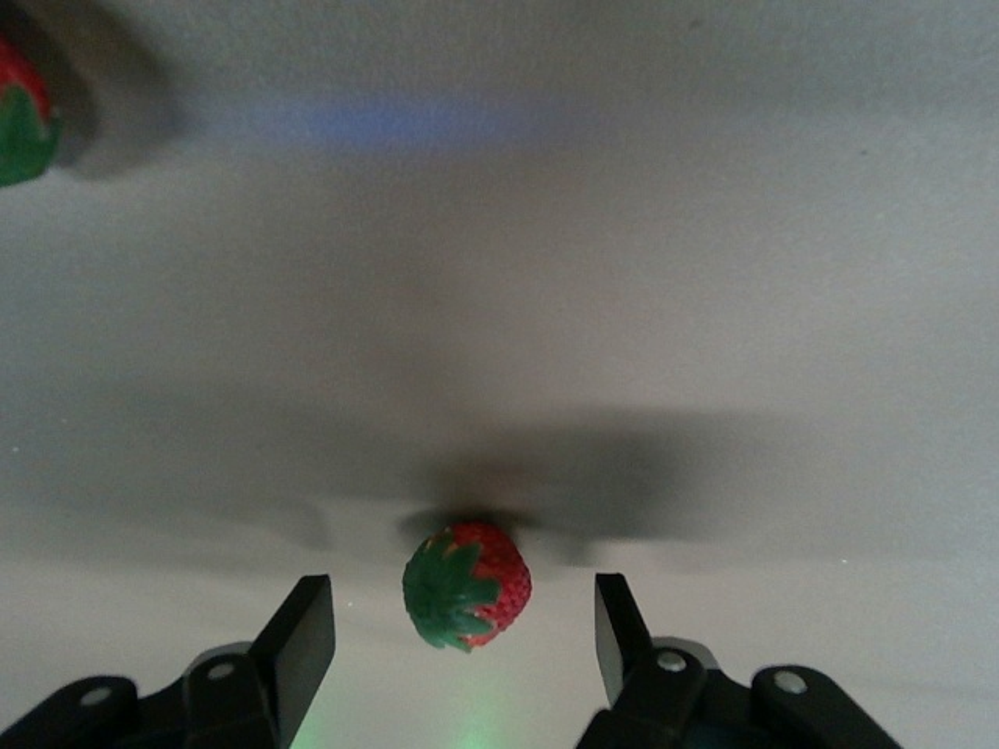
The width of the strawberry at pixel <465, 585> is 3 centimeters.
